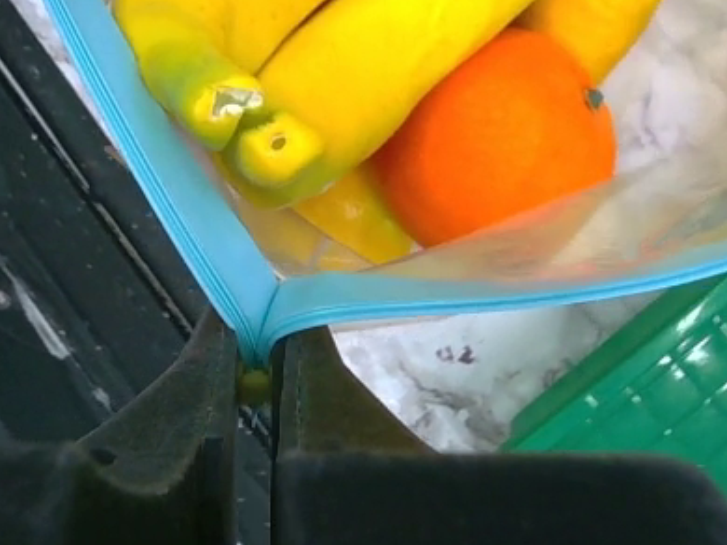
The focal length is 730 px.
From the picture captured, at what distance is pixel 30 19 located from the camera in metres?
0.373

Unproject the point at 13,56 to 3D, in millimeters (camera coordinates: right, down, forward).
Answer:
(-193, -118, 380)

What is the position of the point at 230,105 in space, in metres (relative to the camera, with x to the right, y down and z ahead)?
(-0.021, -0.026, 0.111)

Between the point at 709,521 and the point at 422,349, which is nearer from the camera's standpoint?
the point at 709,521

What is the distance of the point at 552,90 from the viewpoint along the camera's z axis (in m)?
0.201

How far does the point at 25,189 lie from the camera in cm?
39.5

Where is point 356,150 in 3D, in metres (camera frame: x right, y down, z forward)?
(-0.002, -0.027, 0.159)

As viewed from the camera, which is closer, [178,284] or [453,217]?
[453,217]

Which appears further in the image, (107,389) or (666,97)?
(107,389)

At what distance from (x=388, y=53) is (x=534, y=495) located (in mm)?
141

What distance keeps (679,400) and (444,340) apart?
0.416ft

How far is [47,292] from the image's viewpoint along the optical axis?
408 millimetres

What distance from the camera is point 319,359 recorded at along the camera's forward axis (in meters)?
0.105

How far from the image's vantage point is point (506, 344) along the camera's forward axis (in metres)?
0.404

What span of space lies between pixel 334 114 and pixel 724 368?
325 millimetres

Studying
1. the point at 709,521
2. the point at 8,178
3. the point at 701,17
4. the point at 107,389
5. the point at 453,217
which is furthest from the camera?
the point at 107,389

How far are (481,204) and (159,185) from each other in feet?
0.337

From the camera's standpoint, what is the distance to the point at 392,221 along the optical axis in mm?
216

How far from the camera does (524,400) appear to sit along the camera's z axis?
0.410 meters

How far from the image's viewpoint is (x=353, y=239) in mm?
212

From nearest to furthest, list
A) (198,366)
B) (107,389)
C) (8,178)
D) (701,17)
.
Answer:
(198,366)
(701,17)
(8,178)
(107,389)

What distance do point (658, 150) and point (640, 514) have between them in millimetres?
379

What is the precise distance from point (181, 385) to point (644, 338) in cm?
29.9
